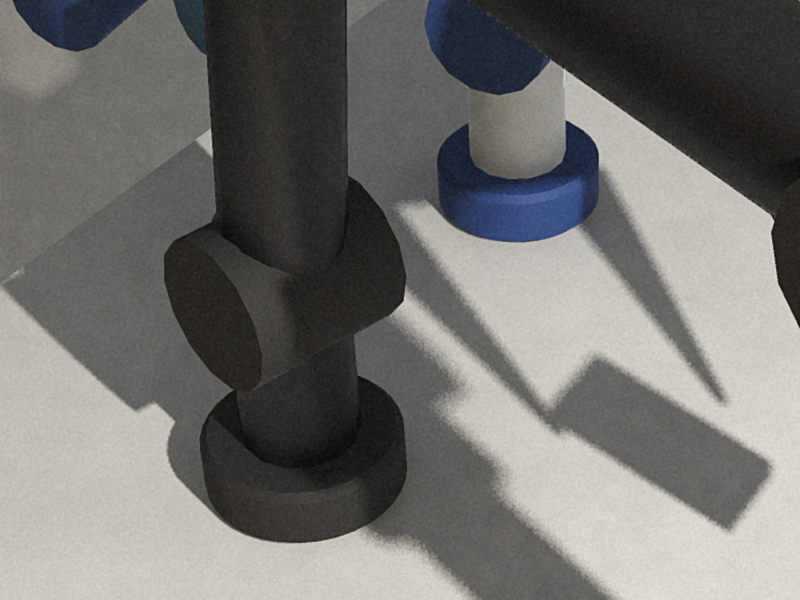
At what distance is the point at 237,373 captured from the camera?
3.382 feet

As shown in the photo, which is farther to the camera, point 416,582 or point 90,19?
point 90,19

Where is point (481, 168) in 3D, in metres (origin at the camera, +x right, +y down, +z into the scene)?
(0.049, -0.079, 1.283)

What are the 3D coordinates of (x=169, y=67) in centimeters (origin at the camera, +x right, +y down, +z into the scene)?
(-35.2, -35.5, 324.8)

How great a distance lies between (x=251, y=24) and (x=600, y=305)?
1.272ft

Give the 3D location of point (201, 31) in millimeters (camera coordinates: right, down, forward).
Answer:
(-108, -147, 1160)

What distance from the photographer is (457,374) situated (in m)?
1.19

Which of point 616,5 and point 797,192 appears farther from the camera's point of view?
point 616,5

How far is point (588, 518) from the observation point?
1092 mm

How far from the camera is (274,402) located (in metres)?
1.06

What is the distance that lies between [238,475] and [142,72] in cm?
222.5

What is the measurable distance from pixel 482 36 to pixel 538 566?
31.6cm

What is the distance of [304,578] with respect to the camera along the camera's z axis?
1069mm

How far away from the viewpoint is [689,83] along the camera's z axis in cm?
68.6

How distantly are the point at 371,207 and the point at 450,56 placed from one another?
8.63 inches

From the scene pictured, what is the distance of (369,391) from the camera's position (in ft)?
3.70

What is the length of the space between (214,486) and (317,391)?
83 mm

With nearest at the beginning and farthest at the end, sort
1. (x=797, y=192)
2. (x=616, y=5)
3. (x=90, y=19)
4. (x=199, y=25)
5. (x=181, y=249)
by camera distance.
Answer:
(x=797, y=192) < (x=616, y=5) < (x=181, y=249) < (x=199, y=25) < (x=90, y=19)

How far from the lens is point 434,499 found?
3.640 feet

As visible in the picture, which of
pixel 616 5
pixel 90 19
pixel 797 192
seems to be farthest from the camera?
pixel 90 19

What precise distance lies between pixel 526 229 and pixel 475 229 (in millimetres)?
32

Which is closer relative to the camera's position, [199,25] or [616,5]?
[616,5]

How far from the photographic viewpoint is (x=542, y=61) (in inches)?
47.07
